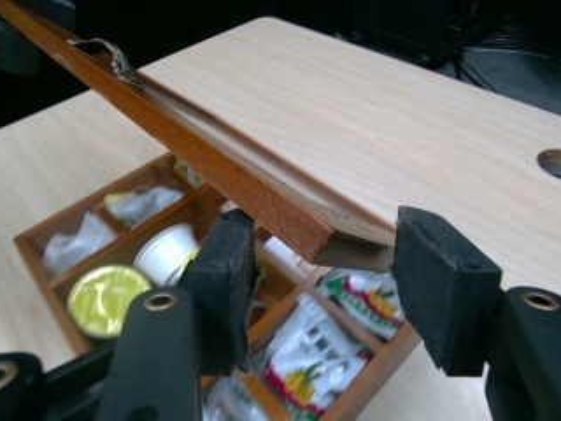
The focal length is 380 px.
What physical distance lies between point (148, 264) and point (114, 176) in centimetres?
17.7

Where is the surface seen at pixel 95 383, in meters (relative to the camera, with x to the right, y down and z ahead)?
(-0.031, 0.029, 0.064)

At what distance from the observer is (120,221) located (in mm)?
303

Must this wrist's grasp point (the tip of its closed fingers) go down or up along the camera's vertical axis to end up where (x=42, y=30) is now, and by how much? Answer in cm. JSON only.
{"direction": "up", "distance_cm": 9.4}

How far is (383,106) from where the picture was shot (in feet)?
1.533

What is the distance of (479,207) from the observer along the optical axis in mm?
344

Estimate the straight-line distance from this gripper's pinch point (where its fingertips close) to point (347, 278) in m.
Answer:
0.148

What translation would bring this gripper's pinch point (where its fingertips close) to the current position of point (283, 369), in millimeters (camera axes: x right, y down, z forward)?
(-11, 86, 109)

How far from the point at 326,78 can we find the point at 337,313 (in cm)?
38.5

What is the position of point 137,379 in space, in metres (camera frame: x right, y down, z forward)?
(-0.019, 0.022, 0.050)

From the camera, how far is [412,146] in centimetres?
41.0

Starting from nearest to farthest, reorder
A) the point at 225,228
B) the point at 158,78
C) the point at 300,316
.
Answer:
the point at 225,228
the point at 300,316
the point at 158,78

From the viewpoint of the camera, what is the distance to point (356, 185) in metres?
0.377

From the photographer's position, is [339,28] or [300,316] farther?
[339,28]

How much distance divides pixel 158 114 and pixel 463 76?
1.847 metres

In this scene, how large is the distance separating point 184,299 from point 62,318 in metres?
0.223

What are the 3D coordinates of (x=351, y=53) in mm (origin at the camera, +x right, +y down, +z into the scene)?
(108, -237, 571)

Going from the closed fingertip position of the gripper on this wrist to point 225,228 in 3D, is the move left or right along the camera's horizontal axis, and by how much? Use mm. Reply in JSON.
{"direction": "left", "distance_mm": 25}

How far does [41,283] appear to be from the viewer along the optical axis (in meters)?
0.266

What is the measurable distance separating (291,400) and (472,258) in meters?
0.168

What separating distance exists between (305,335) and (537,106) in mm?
1667

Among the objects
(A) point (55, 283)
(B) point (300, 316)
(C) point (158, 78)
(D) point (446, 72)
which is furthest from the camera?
(D) point (446, 72)

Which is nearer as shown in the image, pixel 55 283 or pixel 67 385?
pixel 67 385

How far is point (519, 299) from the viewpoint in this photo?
0.064m

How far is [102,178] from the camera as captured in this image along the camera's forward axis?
1.375 feet

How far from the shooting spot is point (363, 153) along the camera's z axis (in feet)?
1.342

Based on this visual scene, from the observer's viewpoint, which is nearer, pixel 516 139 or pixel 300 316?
pixel 300 316
